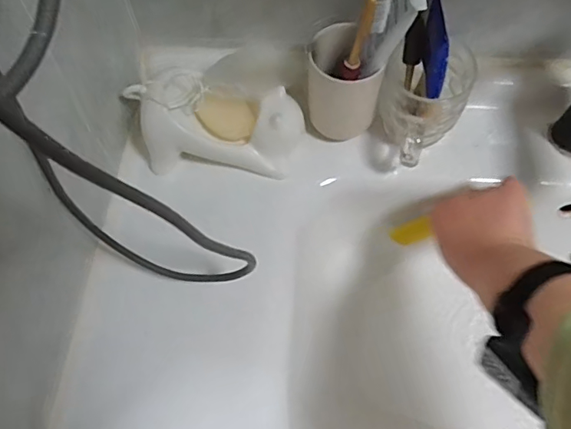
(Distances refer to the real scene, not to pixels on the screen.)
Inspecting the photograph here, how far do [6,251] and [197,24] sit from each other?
30.4 centimetres

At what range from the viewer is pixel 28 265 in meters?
0.38

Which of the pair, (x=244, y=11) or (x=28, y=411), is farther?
(x=244, y=11)

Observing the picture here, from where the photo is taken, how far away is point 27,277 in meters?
0.38

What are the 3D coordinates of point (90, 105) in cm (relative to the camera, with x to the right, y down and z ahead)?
(-16.8, -9.4, 44.8)

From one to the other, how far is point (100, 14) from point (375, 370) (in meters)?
0.46

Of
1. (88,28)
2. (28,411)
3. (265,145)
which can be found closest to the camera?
(28,411)

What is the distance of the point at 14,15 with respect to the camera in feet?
1.08

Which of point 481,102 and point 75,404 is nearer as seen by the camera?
point 75,404

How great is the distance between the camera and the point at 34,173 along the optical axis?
1.206ft

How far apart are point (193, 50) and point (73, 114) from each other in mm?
184

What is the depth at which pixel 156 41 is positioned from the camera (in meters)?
0.55

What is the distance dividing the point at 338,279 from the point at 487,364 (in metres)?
0.20

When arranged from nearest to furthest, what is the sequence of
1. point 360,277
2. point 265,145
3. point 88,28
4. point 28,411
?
1. point 28,411
2. point 88,28
3. point 265,145
4. point 360,277

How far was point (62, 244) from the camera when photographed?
414mm

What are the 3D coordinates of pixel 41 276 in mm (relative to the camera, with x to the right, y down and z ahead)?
(-185, 47, 393)

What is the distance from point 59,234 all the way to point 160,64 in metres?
0.24

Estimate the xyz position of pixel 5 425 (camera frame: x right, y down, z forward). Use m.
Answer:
(-0.196, 0.147, 0.363)

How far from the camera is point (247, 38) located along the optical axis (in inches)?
21.04

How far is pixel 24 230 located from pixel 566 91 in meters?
0.53

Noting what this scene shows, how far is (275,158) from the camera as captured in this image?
504mm

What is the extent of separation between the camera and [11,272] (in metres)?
0.36

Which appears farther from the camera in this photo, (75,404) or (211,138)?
(211,138)
